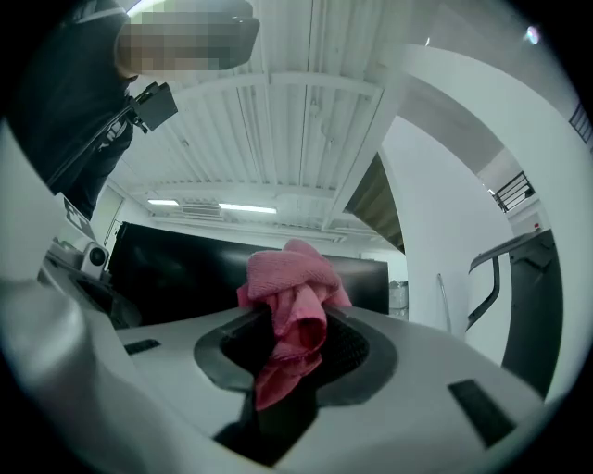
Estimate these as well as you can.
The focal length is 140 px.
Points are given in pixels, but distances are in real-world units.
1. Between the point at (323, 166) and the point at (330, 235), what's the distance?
1.83 m
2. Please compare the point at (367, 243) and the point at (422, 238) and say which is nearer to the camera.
The point at (422, 238)
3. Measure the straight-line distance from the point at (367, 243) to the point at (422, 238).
3.17 m
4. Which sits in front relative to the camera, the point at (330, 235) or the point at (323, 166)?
The point at (323, 166)
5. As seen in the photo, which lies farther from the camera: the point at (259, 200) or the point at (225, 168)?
The point at (259, 200)
